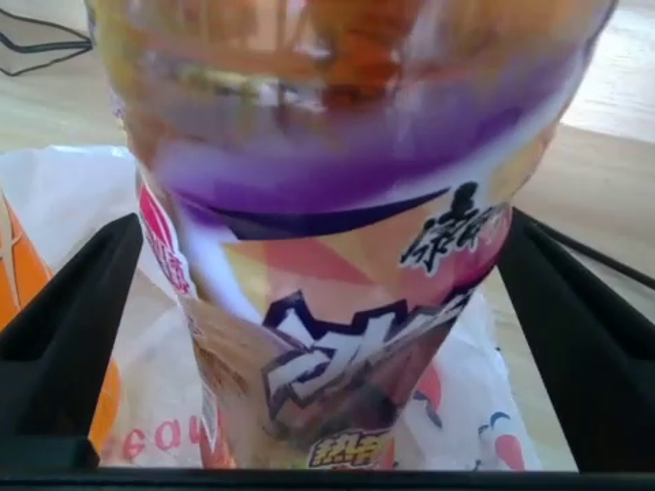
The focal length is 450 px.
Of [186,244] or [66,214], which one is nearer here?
[186,244]

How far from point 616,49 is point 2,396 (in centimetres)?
38.5

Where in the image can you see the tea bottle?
[314,205]

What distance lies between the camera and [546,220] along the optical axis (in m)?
0.28

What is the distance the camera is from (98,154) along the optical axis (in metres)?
0.20

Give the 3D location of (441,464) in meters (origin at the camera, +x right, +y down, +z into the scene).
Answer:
(0.037, 0.072, 0.148)

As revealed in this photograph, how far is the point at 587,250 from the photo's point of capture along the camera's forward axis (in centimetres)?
25.8

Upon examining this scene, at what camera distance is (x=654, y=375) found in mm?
77

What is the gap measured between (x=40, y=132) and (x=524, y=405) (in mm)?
328

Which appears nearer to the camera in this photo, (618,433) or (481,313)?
(618,433)

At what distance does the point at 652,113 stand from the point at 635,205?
0.09 meters

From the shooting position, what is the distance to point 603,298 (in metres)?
0.09

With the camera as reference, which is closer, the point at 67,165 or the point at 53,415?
the point at 53,415

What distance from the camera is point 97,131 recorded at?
0.29 m

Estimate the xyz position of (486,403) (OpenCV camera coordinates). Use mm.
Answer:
(50, 51, 148)

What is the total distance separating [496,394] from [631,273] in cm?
14.7

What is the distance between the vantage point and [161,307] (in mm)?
192

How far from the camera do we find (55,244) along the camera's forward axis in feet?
0.63
